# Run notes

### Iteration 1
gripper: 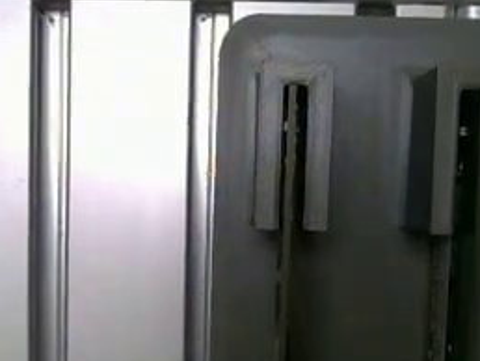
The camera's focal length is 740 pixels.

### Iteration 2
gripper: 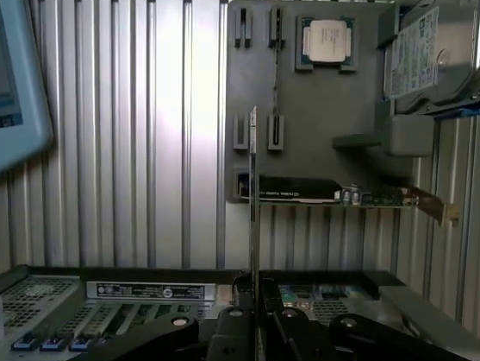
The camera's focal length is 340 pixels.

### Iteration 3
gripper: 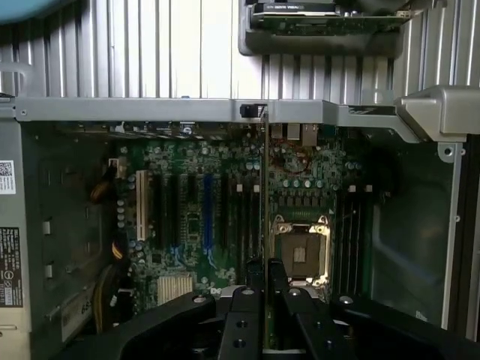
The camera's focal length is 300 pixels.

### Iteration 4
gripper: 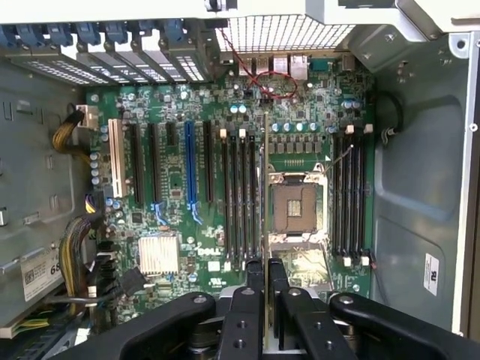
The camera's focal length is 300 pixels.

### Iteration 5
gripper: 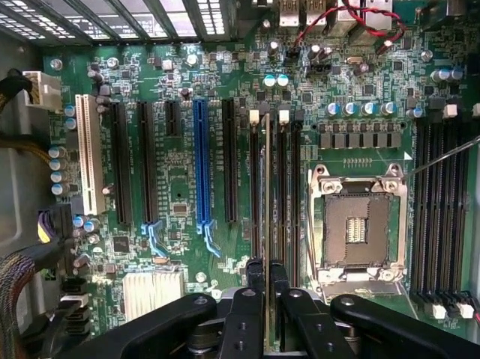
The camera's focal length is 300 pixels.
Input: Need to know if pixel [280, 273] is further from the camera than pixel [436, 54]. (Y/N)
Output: N
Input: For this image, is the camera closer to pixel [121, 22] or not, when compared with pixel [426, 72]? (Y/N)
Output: Y
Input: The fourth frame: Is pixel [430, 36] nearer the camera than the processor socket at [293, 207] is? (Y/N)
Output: Y
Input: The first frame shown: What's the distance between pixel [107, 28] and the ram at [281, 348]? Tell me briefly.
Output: Straight-line distance, pixel [107, 28] to the ram at [281, 348]: 8.9 centimeters.
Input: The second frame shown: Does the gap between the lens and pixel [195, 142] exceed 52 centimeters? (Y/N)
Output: N
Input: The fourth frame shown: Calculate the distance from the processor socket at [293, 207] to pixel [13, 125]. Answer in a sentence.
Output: The real-world distance between the processor socket at [293, 207] and pixel [13, 125] is approximately 27.5 centimeters.
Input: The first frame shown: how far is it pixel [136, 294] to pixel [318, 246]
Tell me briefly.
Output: distance from pixel [136, 294] to pixel [318, 246] is roughly 4.8 centimeters
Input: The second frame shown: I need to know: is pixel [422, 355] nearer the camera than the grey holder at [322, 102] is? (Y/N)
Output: Y
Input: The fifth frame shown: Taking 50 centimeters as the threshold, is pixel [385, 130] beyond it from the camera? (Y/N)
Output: N
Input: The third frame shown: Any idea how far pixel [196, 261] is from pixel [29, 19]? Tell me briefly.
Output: From pixel [196, 261] to pixel [29, 19] it is 35.0 centimeters.
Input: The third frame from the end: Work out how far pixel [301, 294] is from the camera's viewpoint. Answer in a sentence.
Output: The distance from the camera to pixel [301, 294] comes out to 10.9 centimeters.
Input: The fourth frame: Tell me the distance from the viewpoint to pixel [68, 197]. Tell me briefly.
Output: The range from the camera to pixel [68, 197] is 30.6 centimeters.
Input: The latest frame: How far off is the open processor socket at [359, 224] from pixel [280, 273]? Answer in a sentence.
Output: Between pixel [280, 273] and the open processor socket at [359, 224], the distance is 11.7 centimeters.
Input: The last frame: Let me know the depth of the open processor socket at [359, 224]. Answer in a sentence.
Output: In camera coordinates, the open processor socket at [359, 224] has a depth of 22.6 centimeters.
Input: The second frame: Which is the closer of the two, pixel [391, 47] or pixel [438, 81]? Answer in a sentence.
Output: Of pixel [391, 47] and pixel [438, 81], the lower depth value goes to pixel [438, 81].
